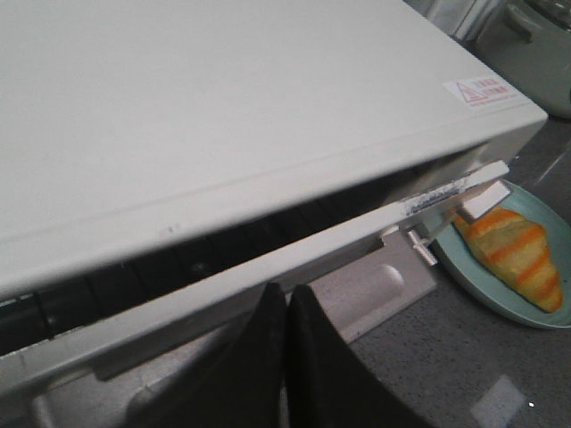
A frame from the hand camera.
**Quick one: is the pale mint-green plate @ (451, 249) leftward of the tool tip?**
no

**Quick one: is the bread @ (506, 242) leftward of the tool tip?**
no

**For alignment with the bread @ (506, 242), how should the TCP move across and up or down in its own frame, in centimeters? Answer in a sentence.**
To center the bread @ (506, 242) on the tool axis, the gripper moves 21.0 cm to the right and 11.4 cm down.

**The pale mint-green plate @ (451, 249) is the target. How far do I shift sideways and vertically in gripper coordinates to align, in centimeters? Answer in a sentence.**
To line the gripper up with the pale mint-green plate @ (451, 249) in its own frame, it should move 15.6 cm to the right and 11.7 cm down.

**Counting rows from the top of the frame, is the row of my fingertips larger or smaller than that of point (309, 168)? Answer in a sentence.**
The row number is larger for the fingertips.

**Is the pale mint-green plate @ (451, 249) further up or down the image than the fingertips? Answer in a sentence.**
The pale mint-green plate @ (451, 249) is further up in the image.

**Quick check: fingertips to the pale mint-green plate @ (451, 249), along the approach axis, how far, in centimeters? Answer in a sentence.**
The gripper's remaining advance to be level with the pale mint-green plate @ (451, 249) is 26.5 cm.

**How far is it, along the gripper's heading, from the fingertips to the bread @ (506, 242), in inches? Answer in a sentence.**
The approach depth from the fingertips to the bread @ (506, 242) is about 10.7 in.

